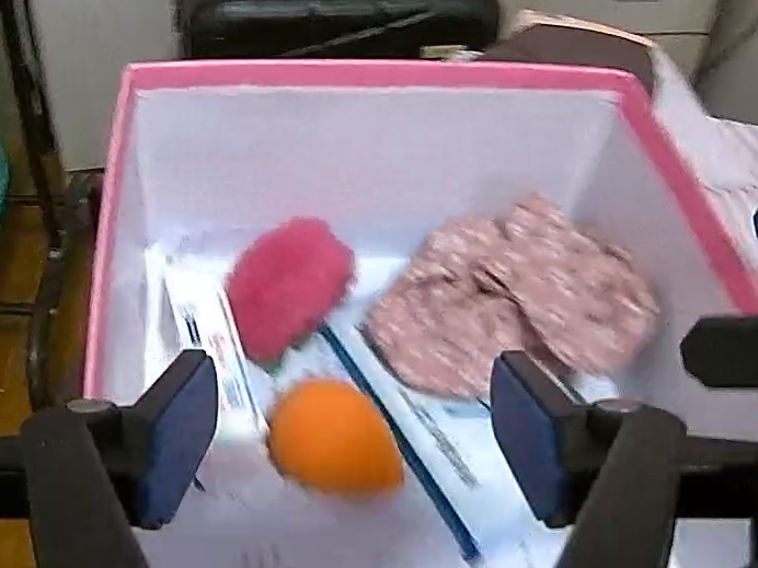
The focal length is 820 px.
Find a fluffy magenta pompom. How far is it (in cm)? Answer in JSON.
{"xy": [288, 281], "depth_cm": 30.9}
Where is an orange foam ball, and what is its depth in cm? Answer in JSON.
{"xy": [333, 439], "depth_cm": 26.9}
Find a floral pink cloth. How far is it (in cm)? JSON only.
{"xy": [513, 296], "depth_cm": 29.4}
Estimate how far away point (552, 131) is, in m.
0.333
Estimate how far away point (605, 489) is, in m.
0.083
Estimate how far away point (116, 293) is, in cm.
23.8
